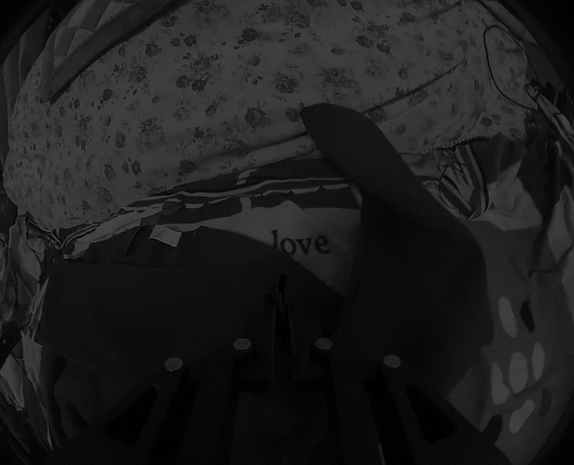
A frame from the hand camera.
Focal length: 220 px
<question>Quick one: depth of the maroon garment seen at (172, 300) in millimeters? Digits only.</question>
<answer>161</answer>
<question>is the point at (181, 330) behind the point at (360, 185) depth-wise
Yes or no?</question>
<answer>no</answer>
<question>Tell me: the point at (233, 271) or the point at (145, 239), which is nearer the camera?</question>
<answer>point at (233, 271)</answer>
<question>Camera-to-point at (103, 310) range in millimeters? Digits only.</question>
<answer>159</answer>
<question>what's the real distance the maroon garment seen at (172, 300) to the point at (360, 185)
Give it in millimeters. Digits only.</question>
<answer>211</answer>
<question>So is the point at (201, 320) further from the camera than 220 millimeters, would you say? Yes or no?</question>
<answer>no</answer>
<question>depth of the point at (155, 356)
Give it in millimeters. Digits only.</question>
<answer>127</answer>
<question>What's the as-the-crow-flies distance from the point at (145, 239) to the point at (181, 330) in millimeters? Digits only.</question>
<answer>145</answer>
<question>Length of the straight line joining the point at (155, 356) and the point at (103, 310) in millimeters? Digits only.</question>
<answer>90</answer>
